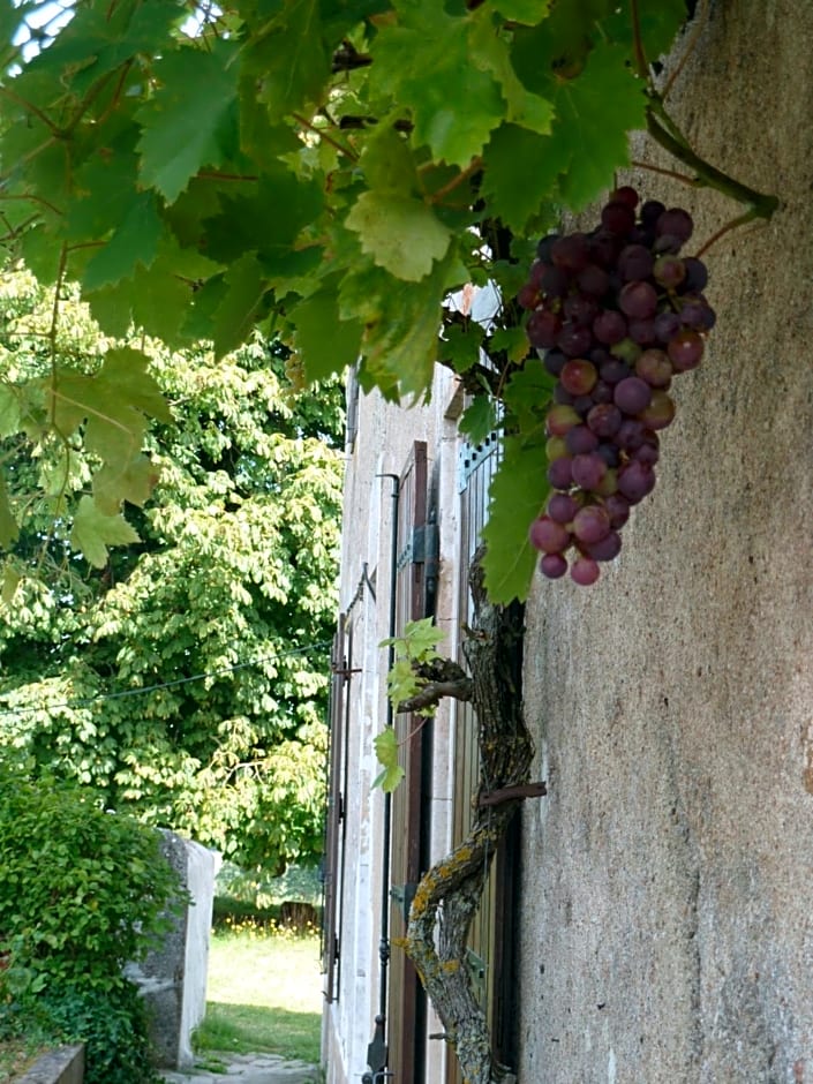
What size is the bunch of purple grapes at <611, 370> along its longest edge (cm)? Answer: 19.3 centimetres
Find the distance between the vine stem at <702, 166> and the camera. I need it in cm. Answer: 120.6 centimetres
